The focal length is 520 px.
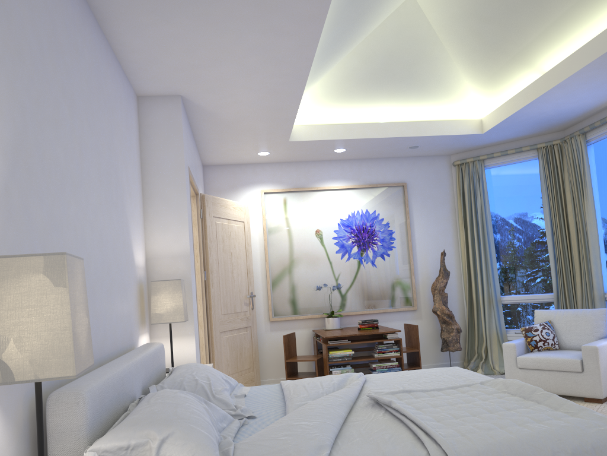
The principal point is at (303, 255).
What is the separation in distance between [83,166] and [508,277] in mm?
4860

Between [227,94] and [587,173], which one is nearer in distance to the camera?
[227,94]

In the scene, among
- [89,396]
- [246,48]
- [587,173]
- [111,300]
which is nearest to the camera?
[89,396]

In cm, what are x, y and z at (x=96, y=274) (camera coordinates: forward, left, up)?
(236, 93, -8)

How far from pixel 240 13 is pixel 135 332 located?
1.88 m

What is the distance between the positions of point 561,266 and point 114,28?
4.70m

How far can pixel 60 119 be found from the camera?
2.01 meters

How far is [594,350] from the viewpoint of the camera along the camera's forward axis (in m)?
4.13

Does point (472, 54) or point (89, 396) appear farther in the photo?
point (472, 54)

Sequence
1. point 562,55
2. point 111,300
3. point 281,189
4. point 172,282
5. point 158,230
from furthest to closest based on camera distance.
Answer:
point 281,189, point 562,55, point 158,230, point 172,282, point 111,300

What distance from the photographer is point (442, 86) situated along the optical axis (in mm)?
5104

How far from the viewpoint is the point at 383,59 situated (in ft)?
15.7

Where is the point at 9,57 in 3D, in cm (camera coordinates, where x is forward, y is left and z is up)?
(157, 88, 59)

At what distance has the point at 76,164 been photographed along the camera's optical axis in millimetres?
2175

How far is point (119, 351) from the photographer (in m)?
2.70

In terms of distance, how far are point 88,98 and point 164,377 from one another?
5.10 feet

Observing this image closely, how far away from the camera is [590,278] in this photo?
5.13 metres

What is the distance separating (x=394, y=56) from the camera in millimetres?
4760

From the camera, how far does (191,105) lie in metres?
3.97

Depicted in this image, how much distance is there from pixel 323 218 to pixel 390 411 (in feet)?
13.0

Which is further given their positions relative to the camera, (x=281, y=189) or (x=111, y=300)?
(x=281, y=189)

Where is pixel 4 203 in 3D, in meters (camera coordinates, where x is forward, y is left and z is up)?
(1.47, 0.84, 0.15)

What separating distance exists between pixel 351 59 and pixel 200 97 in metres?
1.62
